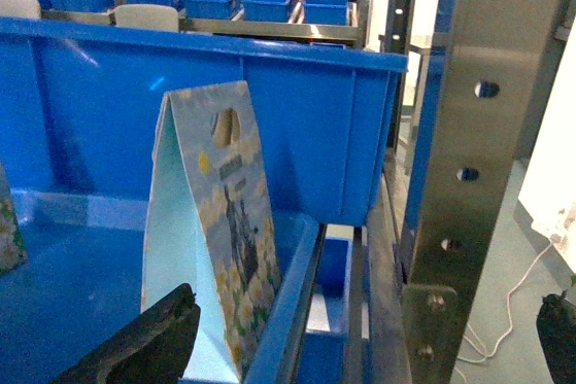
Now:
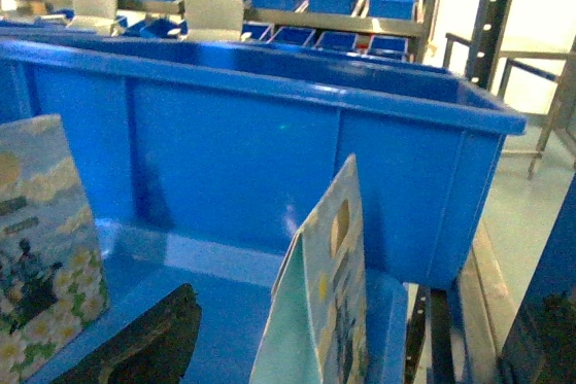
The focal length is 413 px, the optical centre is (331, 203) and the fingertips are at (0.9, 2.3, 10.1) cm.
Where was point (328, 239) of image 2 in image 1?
[212, 128]
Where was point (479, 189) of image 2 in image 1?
[376, 126]
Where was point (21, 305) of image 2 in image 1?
out of view
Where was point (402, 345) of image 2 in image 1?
[307, 262]
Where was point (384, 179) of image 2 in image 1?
[290, 123]
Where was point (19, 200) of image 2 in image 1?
out of view
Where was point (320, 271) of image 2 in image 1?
[198, 145]
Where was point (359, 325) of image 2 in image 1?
[264, 238]
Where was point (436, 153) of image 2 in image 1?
[333, 95]
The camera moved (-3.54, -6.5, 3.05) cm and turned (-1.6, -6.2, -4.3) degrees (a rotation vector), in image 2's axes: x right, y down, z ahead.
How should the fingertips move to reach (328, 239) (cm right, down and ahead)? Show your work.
Same point in image 1: (212, 128)
Lens distortion: small
Without the rotation = (212, 128) rotated by (1.6, 6.2, 4.3) degrees = (265, 111)
Disparity in y = 111 - 239 = -128 px
Pixels from centre = 111 - 203 = -92 px
Depth = (focal length * move down - pixels from centre * move ahead) / disparity = (413 * (-6.5) - (-92) * 3.05) / (-128) = (-2684.5 - (-280.6)) / (-128) = -2403.9 / (-128) = 18.8 cm
Right of the camera = (x - centre x) * depth / focal length = (328 - 331) * 18.8 / 413 = -0.1 cm
Down from the camera = (y - centre y) * depth / focal length = (239 - 203) * 18.8 / 413 = 1.6 cm
From the fingertips = (right, down, depth) - fingertips = (-0.1, 1.6, 18.8) - (0.9, 2.3, 10.1) = (-1.0, -0.7, 8.7) cm
If I closed now, would that point be between the fingertips? no
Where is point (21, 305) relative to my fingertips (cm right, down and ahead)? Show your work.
Same point in image 1: out of view, so can't triangulate
Estimated depth ~ 25.2 cm
Right of the camera ~ -19.1 cm
Down from the camera ~ 6.3 cm
From the fingertips = (right, down, depth) - fingertips = (-19.1, 6.3, 25.2) - (0.9, 2.3, 10.1) = (-20.0, 4.0, 15.1) cm
If I closed now, would that point be between the fingertips? no
